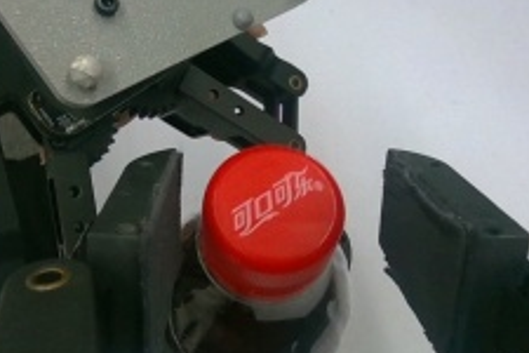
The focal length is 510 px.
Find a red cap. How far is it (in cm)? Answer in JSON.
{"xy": [273, 203], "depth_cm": 10.5}
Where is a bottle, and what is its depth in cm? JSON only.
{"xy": [259, 295], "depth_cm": 10.7}
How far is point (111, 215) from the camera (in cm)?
8.1
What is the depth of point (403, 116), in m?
0.355
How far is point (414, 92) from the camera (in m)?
0.366
